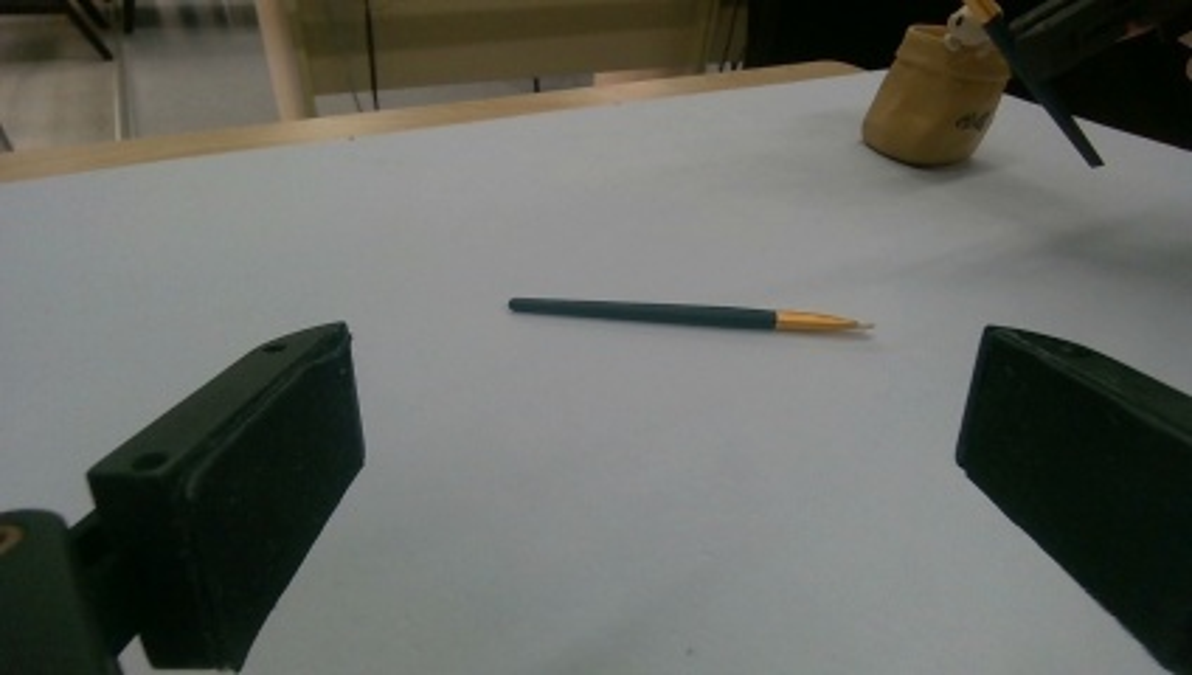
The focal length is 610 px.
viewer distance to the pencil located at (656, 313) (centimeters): 24.8
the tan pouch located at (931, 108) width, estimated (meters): 0.076
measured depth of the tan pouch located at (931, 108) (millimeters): 395
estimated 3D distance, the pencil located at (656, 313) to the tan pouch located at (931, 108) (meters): 0.281
